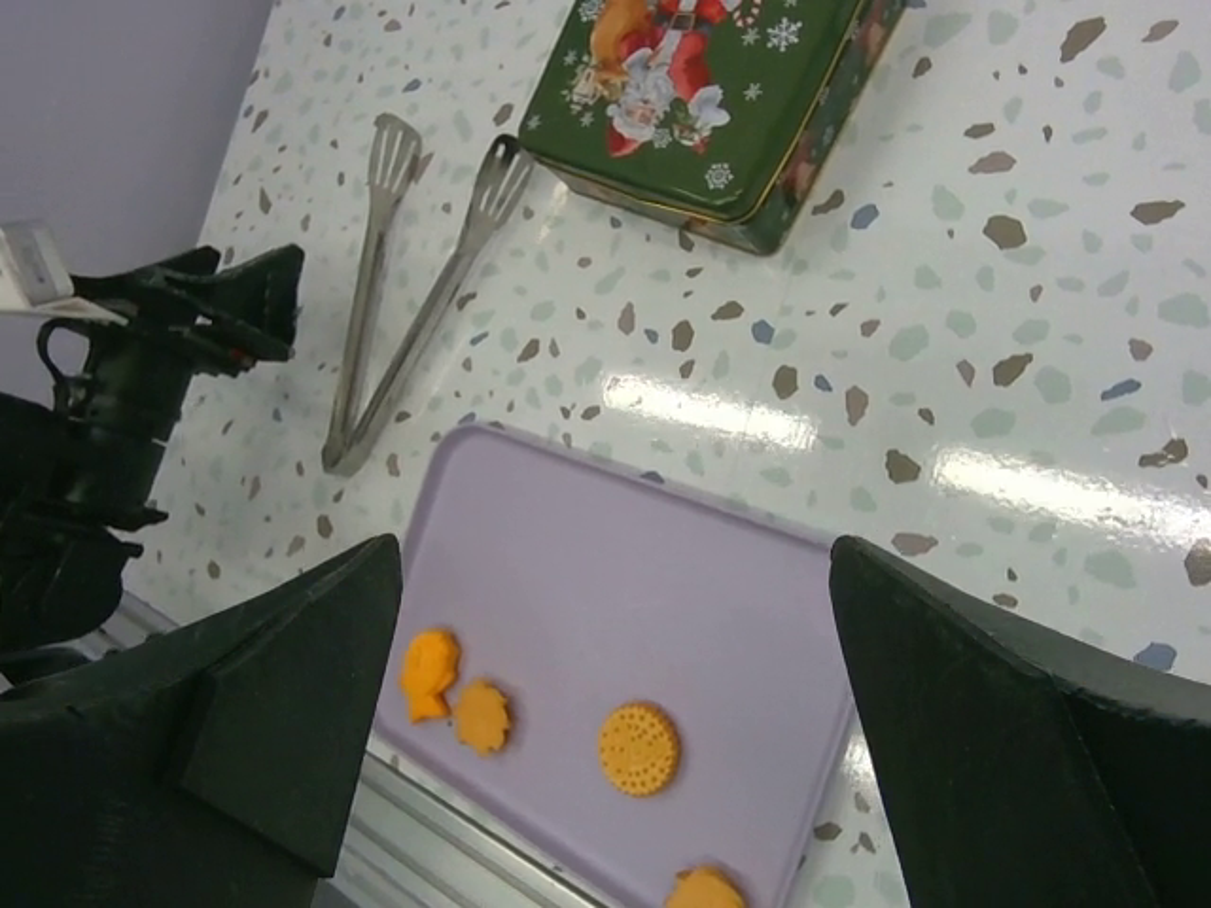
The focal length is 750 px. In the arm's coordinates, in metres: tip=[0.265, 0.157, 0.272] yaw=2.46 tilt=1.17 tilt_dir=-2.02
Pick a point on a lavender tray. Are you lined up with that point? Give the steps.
Lavender tray: pixel (595, 587)
Going straight down, the gripper lands at: (869, 607)
Error right in the image ≈ -0.157 m
Error up in the image ≈ 0.016 m
Image right, in the arm's axes = (cos(yaw), sin(yaw)) = (cos(2.46), sin(2.46)) = (-0.777, 0.630)
Image up, in the arm's axes = (-sin(yaw), cos(yaw)) = (-0.630, -0.777)
Move = error right · image right + error up · image up = -0.157 · (-0.777, 0.630) + 0.016 · (-0.630, -0.777) = (0.112, -0.111) m
Goal = tip + move = (0.265, 0.157) + (0.112, -0.111) = (0.377, 0.046) m
Distance to move = √(0.112² + (-0.111)²) = 0.158 m
Lined up (within 0.02 m)? 0.158 ≥ 0.02, so no
